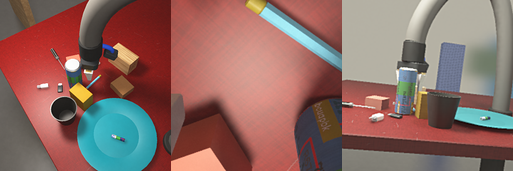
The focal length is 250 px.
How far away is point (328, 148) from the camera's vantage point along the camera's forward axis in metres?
0.126

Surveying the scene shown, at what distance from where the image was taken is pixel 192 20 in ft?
0.457

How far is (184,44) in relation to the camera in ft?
0.483

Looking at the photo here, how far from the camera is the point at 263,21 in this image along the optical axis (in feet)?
0.455

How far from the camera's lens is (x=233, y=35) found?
0.143 metres

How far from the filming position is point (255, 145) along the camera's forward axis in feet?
0.608
